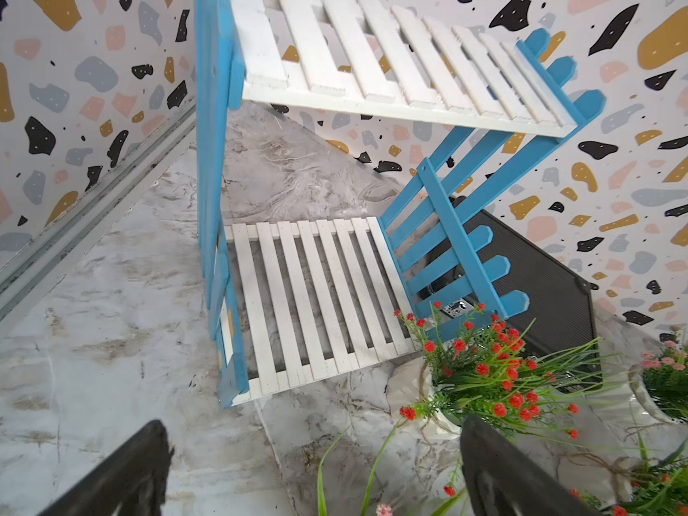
Input: The point at 370,376 — depth, in cm? Format: JSON
Output: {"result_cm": 37.9}
Input: From the point at 173,219, how far is the point at 46,256, in cm? Format: JSON
Output: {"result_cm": 14.0}
Input: Depth to the point at 397,99, please. Use cm. Format: JSON
Output: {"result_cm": 16.7}
